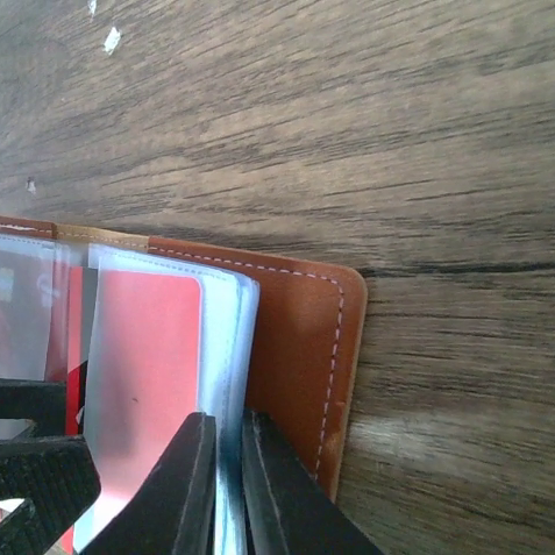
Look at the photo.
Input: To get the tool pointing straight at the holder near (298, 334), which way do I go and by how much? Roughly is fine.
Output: 1 cm to the right and 2 cm up to line up with the holder near (298, 334).
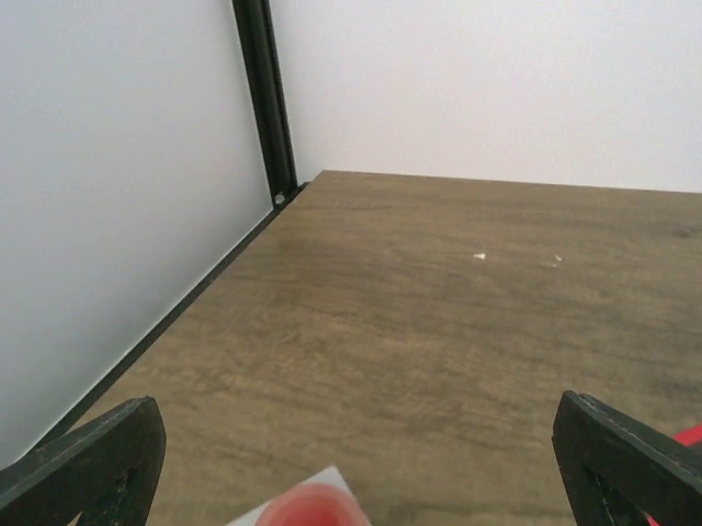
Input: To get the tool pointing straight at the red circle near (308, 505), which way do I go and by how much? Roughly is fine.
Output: 2 cm to the left and 12 cm down to line up with the red circle near (308, 505).
